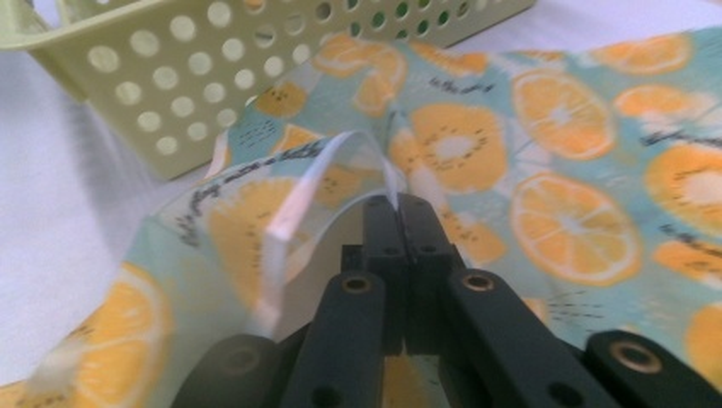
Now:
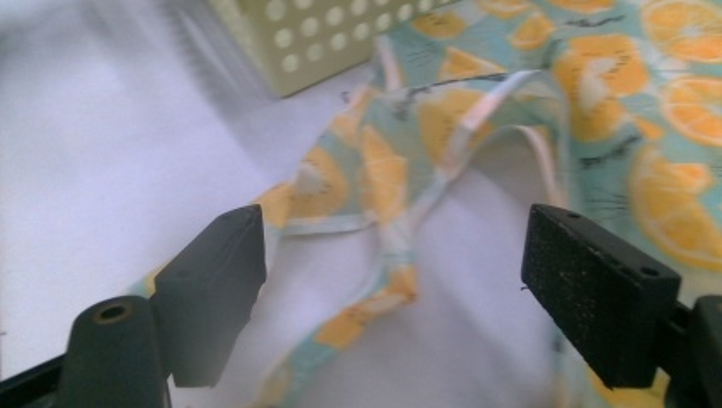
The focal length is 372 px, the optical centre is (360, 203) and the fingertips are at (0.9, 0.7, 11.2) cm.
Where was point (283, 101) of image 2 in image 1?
[168, 184]
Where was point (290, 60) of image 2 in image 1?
[165, 142]
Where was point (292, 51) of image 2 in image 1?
[165, 134]
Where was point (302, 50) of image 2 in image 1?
[179, 131]
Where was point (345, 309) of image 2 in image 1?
out of view
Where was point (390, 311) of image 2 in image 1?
out of view
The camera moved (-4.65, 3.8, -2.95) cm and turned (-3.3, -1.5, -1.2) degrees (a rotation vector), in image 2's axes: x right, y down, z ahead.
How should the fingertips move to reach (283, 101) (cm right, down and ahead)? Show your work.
Match in image 1: (168, 184)
Lens distortion: small
Without the rotation = (168, 184) rotated by (3.3, 1.5, 1.2) degrees = (180, 159)
Parallax in x = 180 - 283 = -103 px
Pixels from centre = 180 - 360 = -180 px
Depth = (focal length · move right - pixels from centre · move ahead) / parallax = (372 · (-4.65) - (-180) · (-2.95)) / (-103) = (-1729.8 - 531) / (-103) = -2260.8 / (-103) = 21.9 cm
Right of the camera = (x - centre x) · depth / focal length = (283 - 360) · 21.9 / 372 = -4.5 cm
Down from the camera = (y - centre y) · depth / focal length = (101 - 203) · 21.9 / 372 = -6.0 cm
From the fingertips = (right, down, depth) - fingertips = (-4.5, -6.0, 21.9) - (0.9, 0.7, 11.2) = (-5.4, -6.7, 10.7) cm
Would the fingertips close on that exact spot? no
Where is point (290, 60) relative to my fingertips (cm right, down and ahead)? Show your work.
Match in image 1: (165, 142)
Lens distortion: small
Without the rotation = (165, 142) rotated by (3.3, 1.5, 1.2) degrees = (177, 117)
Parallax in x = 177 - 290 = -113 px
Pixels from centre = 177 - 360 = -183 px
Depth = (focal length · move right - pixels from centre · move ahead) / parallax = (372 · (-4.65) - (-183) · (-2.95)) / (-113) = (-1729.8 - 539.85) / (-113) = -2269.65 / (-113) = 20.1 cm
Right of the camera = (x - centre x) · depth / focal length = (290 - 360) · 20.1 / 372 = -3.8 cm
Down from the camera = (y - centre y) · depth / focal length = (60 - 203) · 20.1 / 372 = -7.7 cm
From the fingertips = (right, down, depth) - fingertips = (-3.8, -7.7, 20.1) - (0.9, 0.7, 11.2) = (-4.7, -8.4, 8.9) cm
Would the fingertips close on that exact spot? no
